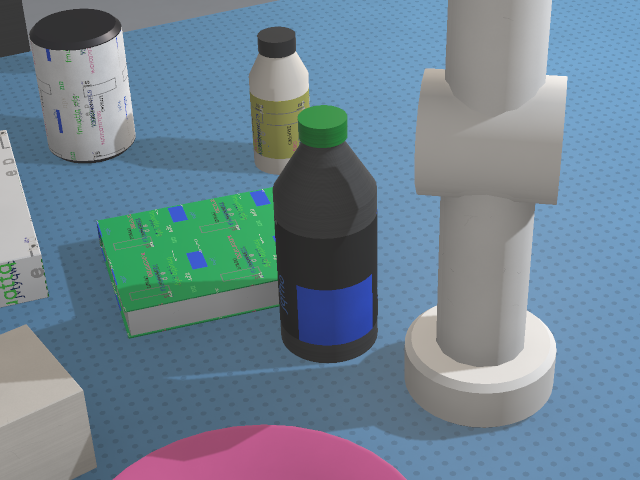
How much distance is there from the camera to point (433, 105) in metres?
0.665

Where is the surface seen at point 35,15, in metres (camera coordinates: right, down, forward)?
(-0.659, -0.520, 2.878)

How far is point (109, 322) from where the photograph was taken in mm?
856

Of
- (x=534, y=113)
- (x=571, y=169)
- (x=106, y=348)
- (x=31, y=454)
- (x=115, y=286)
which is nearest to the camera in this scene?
(x=534, y=113)

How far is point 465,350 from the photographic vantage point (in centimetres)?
74.8

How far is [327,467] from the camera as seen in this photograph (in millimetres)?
715

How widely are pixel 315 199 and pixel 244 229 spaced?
166 millimetres

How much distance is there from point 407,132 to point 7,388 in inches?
18.60

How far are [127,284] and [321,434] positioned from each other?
20.0 cm

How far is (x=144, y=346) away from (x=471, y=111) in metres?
0.298

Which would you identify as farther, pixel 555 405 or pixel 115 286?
pixel 115 286

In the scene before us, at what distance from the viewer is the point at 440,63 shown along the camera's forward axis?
46.20 inches

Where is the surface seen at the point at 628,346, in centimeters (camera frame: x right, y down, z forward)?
(20.3, 7.0, 81.8)

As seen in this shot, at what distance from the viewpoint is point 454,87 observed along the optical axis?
2.180ft

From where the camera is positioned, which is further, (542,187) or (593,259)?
(593,259)

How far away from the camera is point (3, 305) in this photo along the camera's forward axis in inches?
34.37

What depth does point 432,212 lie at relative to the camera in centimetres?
96.0
